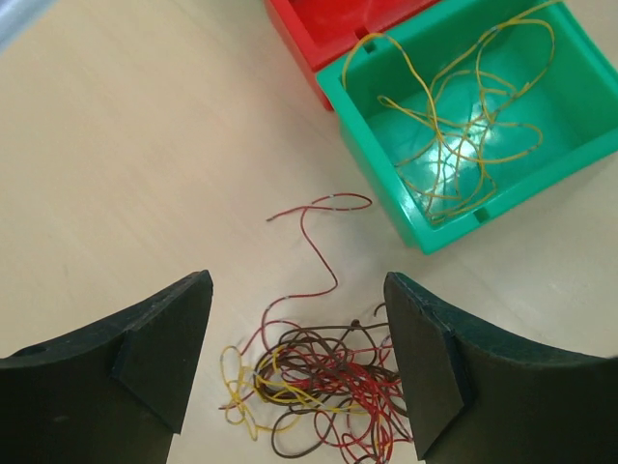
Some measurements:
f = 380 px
Operator: Say whether pixel [597, 51] sits closer to the lens than pixel [60, 194] does. Reply YES or NO.
Robot: YES
Operator: What's the range from the camera to pixel [319, 338]?
Robot: approx. 0.262 m
Operator: Is pixel [310, 329] more than 0.1 m from where the picture was taken? Reply YES or NO.
Robot: YES
